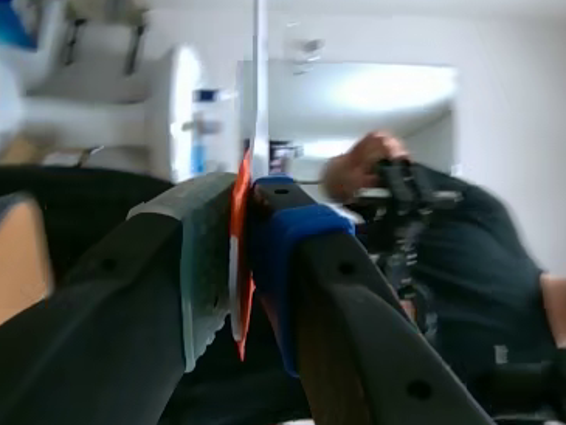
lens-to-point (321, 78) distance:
250 cm
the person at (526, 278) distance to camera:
96 cm
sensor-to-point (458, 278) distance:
91 cm
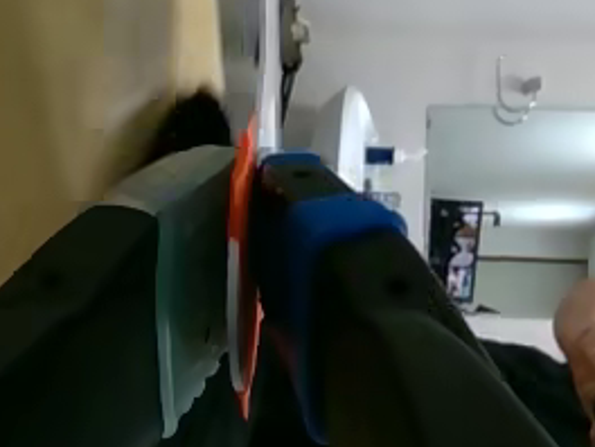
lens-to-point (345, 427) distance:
9 cm
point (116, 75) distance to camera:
16 cm
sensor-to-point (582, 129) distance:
247 cm
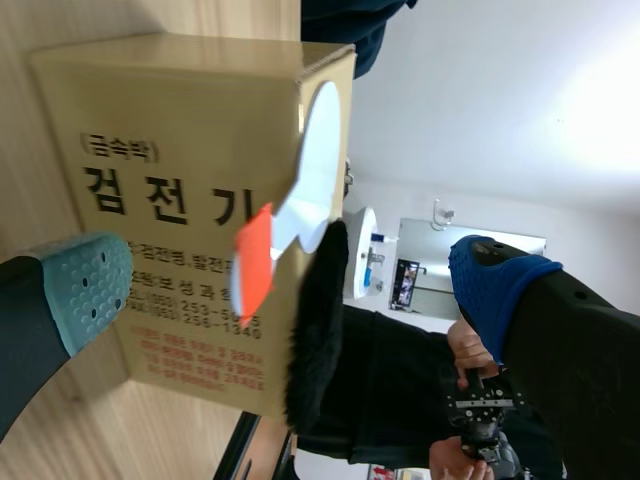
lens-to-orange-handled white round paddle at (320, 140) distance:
15 cm
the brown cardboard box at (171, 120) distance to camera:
13 cm
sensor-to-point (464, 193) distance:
244 cm
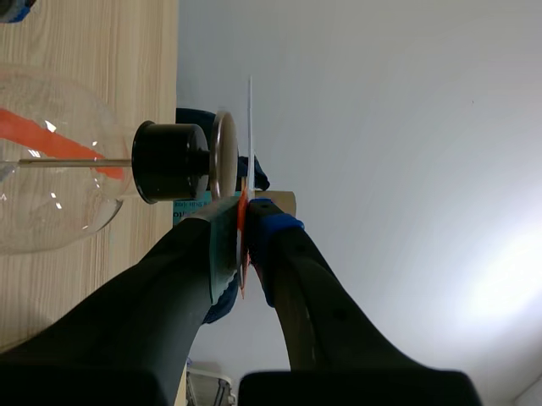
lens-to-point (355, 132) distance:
107 cm
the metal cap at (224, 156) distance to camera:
15 cm
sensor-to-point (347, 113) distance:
103 cm
